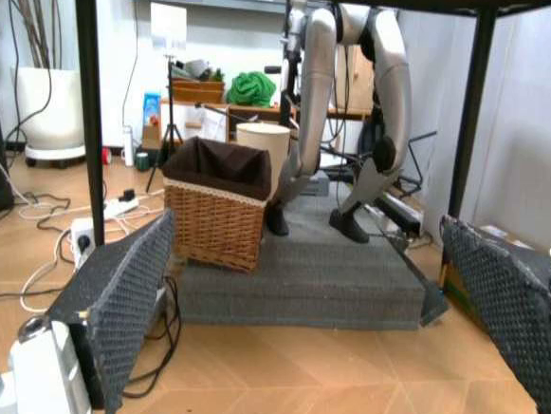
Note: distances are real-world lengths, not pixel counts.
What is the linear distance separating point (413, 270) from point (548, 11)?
2.468 feet

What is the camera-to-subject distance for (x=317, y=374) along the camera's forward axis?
0.804 metres

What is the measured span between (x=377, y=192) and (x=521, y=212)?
1.620ft

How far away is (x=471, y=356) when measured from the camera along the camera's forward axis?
88.7 centimetres

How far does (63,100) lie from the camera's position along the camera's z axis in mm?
2049

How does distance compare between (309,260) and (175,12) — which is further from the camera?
(175,12)

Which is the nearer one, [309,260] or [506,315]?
[506,315]

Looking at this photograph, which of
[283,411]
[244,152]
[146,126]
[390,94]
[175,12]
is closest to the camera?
[283,411]

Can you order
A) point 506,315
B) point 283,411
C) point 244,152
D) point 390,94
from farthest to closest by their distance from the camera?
point 244,152 > point 390,94 > point 283,411 > point 506,315

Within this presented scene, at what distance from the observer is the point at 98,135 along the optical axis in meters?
0.896

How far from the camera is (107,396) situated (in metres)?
0.075

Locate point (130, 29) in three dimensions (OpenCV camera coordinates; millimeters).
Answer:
(-1094, -1000, 2327)

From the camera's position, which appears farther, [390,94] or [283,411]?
[390,94]

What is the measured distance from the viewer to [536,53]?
40.64 inches

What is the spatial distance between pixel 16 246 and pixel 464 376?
162.3 centimetres

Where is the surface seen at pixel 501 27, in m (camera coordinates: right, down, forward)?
(0.845, -0.504, 1.157)

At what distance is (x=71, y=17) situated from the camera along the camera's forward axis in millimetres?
2281

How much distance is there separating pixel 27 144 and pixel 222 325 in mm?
1990

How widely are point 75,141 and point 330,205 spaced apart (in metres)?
1.835

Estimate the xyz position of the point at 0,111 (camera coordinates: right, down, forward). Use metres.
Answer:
(-2.087, -0.541, 2.322)

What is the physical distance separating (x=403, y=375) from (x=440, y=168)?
97.5cm

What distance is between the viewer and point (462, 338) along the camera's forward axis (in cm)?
95.1

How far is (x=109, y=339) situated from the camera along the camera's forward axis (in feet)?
0.250
